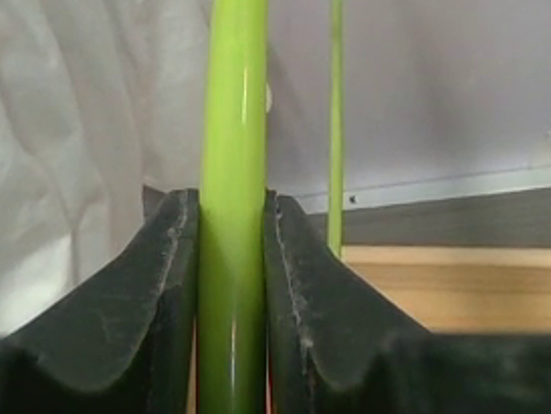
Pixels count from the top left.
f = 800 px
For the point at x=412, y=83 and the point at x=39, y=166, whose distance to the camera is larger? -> the point at x=412, y=83
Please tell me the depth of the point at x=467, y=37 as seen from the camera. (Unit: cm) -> 59.7 cm
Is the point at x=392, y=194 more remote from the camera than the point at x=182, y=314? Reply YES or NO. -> YES
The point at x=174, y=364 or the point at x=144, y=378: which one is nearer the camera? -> the point at x=144, y=378
